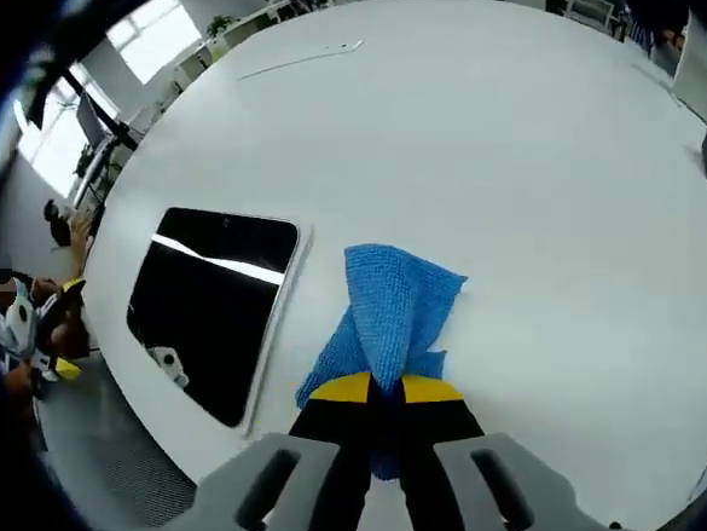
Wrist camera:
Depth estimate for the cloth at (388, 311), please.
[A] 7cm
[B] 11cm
[B]
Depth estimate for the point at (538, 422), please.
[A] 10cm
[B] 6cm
[A]
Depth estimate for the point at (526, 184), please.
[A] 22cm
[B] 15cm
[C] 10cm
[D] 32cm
[B]
